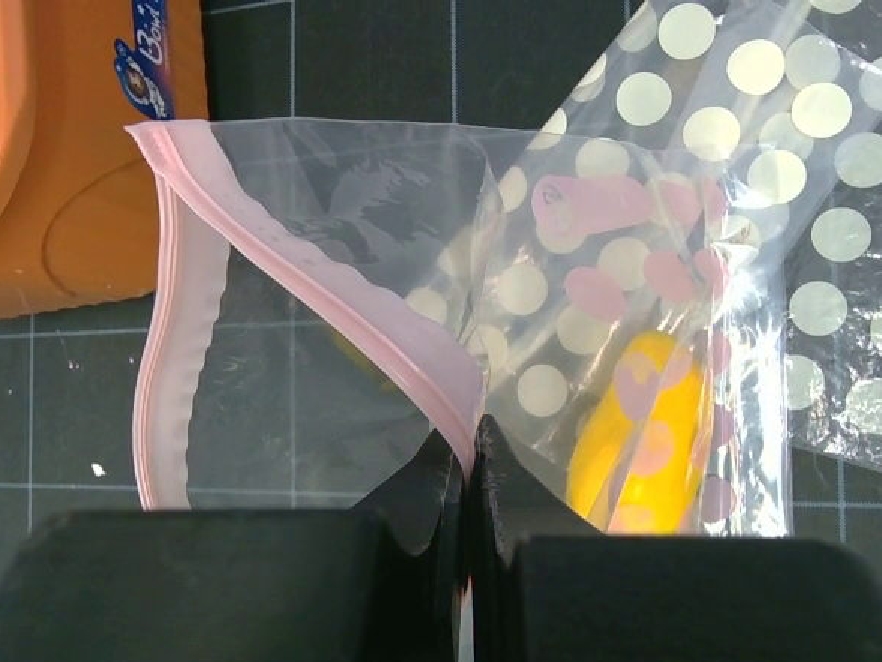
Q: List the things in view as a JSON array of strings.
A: ["orange plastic container", "clear zip bag with pink edging", "clear bag with whitish dots", "yellow object", "dark surface with grid lines", "black gripper fingers"]
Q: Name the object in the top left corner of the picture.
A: An orange plastic container
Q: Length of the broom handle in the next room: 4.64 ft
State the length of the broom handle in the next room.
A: The broom handle in the next room is 4.64 ft long.
Q: Exercise: find the lateral displacement from the fingertips to the polka-dotted bag located at 881,344.
A: 21 cm right
Q: What's the distance from my viewpoint to the polka-dotted bag located at 881,344?
A: 30 cm
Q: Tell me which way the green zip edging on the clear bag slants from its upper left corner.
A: Down to the right, but it's pink, not green
